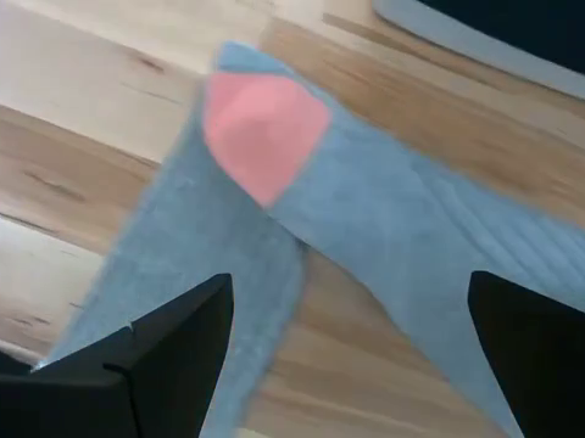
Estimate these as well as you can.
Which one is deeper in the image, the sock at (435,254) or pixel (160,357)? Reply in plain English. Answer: When pixel (160,357) and the sock at (435,254) are compared by camera distance, the farther is the sock at (435,254).
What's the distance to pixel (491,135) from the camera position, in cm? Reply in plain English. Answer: From the viewpoint of this photo, pixel (491,135) is 18.8 cm away.
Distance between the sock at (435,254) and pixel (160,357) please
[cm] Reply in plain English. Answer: The Euclidean distance from the sock at (435,254) to pixel (160,357) measures 13.2 cm.
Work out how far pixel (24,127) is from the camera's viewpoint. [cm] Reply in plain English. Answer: As far as I can tell, pixel (24,127) is 18.1 cm from the camera.
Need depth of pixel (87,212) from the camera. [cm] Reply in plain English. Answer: In this image, the depth of pixel (87,212) is roughly 17.6 cm.
